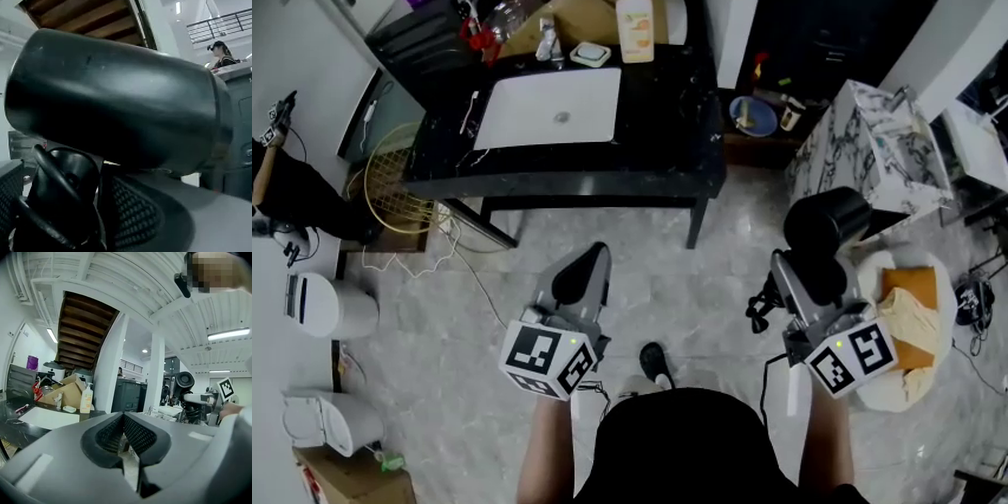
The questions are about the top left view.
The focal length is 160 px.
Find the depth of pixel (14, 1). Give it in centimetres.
Around 117.0 cm.
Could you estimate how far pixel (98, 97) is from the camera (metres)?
Approximately 0.069 m.
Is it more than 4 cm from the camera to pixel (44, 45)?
Yep
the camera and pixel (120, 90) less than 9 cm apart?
Yep
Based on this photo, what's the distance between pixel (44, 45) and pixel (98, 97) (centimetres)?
Roughly 3.5 cm in a straight line.
